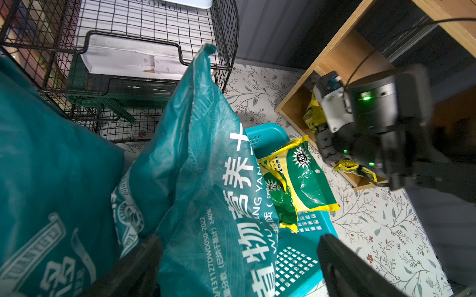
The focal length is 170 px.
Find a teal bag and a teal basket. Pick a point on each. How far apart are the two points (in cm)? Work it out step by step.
Teal bag: at (225, 237), depth ~ 12.9 cm
Teal basket: at (298, 267), depth ~ 28.5 cm
Gap across the image ~ 17.0 cm
Depth gap = 28.5 - 12.9 = 15.6 cm
Distance = sqrt(gap across the image**2 + depth gap**2) = sqrt(17.0**2 + 15.6**2) = 23.1 cm
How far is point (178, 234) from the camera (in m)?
0.125
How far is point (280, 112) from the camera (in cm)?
48.8
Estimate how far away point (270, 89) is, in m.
0.527
